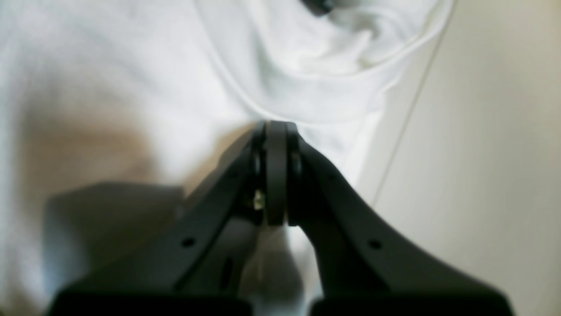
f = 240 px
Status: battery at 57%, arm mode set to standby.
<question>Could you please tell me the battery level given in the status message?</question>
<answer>57%</answer>
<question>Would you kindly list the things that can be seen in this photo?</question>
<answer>There is a crumpled white cloth, a black gripper, a dark object partly visible at the top, and a pale beige surface.</answer>
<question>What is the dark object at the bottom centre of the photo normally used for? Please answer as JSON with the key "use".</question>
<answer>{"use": "gripping and holding things"}</answer>
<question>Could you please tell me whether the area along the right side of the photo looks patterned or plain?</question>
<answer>It looks plain, with no obvious pattern.</answer>
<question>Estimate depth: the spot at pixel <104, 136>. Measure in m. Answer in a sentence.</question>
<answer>The z-distance from the camera to the spot at pixel <104, 136> is 0.110 metres.</answer>
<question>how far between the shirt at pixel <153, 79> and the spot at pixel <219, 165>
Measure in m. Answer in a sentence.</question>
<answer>distance from the shirt at pixel <153, 79> to the spot at pixel <219, 165> is roughly 0.053 metres</answer>
